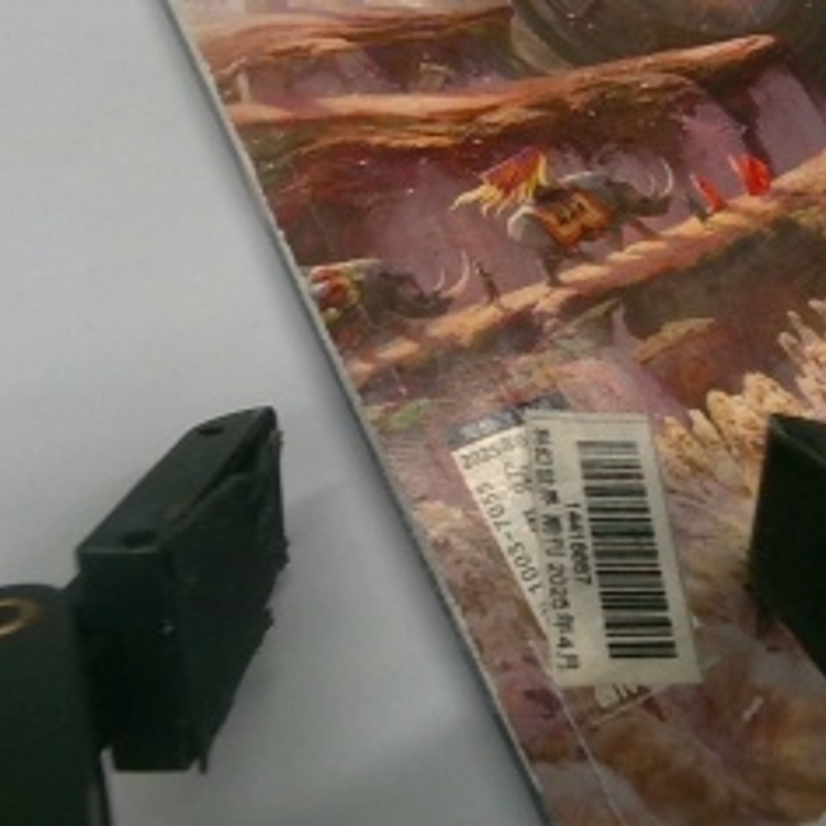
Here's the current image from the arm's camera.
If the image were rotated by four quarter turns, would the magazine cover near (663, 218) sit on the right or left?
right
If the arm reached for the image centre instead of the magazine cover near (663, 218), which way would it be off from the magazine cover near (663, 218), left or right?
left
